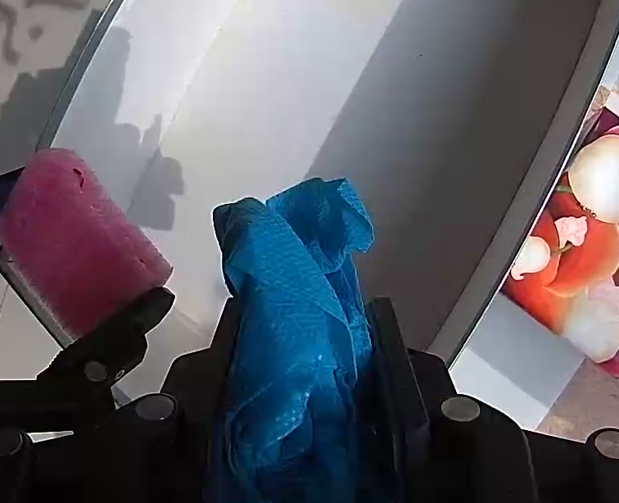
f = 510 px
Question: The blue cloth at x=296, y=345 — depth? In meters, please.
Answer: 0.094 m

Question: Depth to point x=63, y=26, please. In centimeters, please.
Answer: 101.7 cm

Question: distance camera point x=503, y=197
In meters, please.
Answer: 0.251 m

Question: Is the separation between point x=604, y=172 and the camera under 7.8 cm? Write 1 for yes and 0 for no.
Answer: 0

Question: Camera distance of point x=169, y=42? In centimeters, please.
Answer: 25.3 cm

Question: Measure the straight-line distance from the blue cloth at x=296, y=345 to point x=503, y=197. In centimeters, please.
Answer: 19.4 cm

